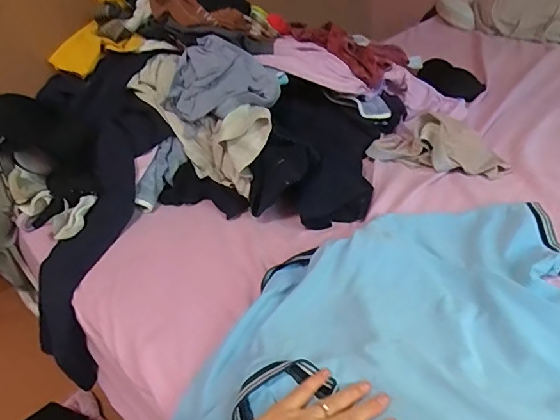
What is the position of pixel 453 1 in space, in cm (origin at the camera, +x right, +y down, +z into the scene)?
(54.9, -66.0, 145.0)

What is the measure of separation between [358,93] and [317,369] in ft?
1.841

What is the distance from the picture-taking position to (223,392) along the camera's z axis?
46.8 cm

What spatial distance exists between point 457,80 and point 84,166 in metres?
0.834

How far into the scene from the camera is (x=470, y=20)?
1.425 meters

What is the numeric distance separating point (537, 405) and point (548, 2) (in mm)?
1239

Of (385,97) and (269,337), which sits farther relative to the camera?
(385,97)

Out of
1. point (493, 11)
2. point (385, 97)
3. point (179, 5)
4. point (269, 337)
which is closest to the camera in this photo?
point (269, 337)

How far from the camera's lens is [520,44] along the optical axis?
50.58 inches

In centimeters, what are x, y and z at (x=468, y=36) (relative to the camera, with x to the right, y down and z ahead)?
(55.6, -51.2, 135.3)

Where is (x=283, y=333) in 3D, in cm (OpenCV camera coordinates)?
(0.4, 13.9, 51.3)

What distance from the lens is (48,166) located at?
80.3 cm

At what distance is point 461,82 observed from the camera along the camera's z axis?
1.059 metres

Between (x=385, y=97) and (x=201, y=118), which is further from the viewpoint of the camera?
(x=385, y=97)

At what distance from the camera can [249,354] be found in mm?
497

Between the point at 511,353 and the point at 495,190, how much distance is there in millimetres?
336

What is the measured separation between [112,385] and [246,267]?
30.4 cm

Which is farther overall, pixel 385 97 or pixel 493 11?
pixel 493 11

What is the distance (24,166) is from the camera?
0.770 m

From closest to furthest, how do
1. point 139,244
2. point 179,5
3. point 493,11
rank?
1. point 139,244
2. point 179,5
3. point 493,11

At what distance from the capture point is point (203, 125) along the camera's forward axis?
2.507ft

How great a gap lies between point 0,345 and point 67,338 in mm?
990

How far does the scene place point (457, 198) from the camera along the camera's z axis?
2.426ft
